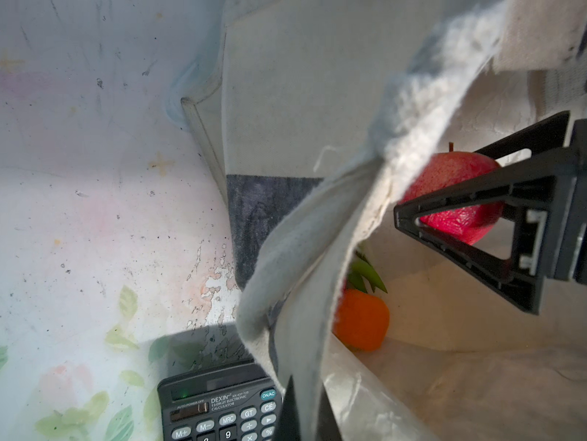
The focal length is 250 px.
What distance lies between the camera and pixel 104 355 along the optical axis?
0.241 m

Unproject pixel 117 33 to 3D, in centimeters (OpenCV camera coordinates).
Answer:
(-17.1, -17.0, 26.5)

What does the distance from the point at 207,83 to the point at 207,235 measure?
6.17 inches

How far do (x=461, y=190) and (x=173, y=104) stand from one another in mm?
279

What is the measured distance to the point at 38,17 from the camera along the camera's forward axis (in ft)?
0.804

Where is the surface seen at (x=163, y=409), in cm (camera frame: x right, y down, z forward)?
(-12.4, 16.8, 23.0)

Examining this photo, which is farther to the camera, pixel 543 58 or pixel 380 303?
pixel 380 303

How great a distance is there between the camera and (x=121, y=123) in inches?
10.25

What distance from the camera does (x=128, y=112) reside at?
0.263m

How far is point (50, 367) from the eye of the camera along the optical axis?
227mm

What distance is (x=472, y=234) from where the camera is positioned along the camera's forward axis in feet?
0.531

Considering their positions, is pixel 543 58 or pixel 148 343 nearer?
pixel 543 58

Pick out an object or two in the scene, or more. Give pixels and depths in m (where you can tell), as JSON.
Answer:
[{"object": "orange", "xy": [361, 319]}, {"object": "red apple", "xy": [452, 172], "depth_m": 0.160}]

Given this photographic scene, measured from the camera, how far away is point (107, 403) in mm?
238

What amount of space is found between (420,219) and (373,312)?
130 millimetres

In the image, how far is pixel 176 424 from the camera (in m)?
0.234

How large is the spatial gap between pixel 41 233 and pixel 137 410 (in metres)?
0.182
